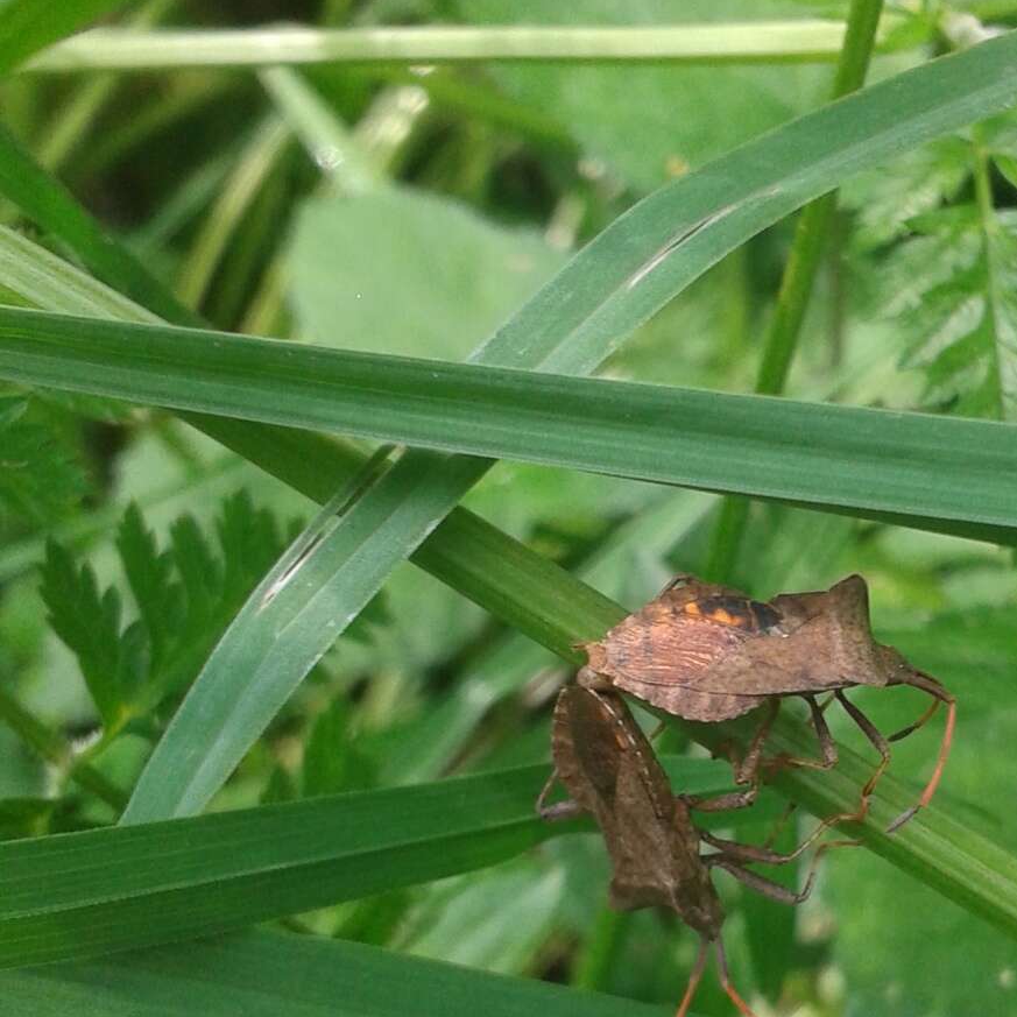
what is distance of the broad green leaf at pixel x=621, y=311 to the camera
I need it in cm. Around 8.1 cm.
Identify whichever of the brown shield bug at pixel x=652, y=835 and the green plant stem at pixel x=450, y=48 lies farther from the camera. The green plant stem is the farther one.
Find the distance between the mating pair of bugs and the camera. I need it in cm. Looks like 8.2 cm.
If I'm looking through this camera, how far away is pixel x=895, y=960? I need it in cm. 10.8 cm.
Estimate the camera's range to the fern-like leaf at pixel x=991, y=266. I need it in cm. Roughly 9.4 cm from the viewpoint.
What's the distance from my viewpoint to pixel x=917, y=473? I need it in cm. 7.4 cm.
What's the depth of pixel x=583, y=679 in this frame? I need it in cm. I'd say 7.9 cm.
